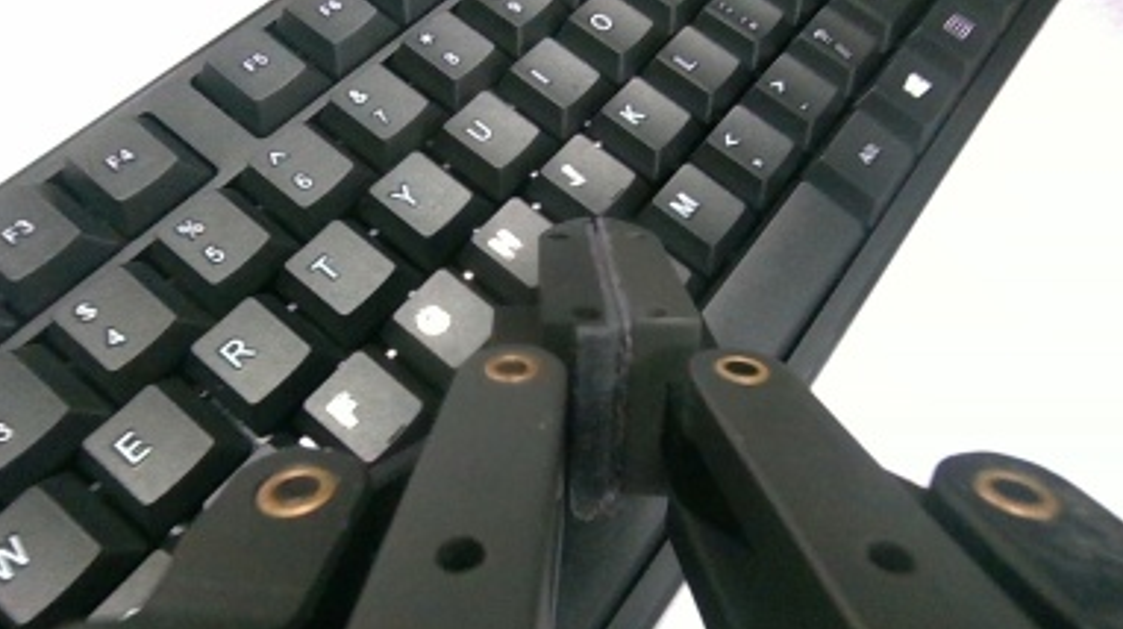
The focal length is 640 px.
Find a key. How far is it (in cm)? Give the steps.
Position in the image: (292, 201)
Edges: (267, 154), (342, 210)
Size in pixels = √((342 − 267)² + (210 − 154)²) = 94 px
Real size ≈ 1.6 cm
Distance from the camera = focal length × real size / size in pixels = 640 × 1.6 / 94 = 10.9 cm
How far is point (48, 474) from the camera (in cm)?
9.0
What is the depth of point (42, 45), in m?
0.139
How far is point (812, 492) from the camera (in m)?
0.055
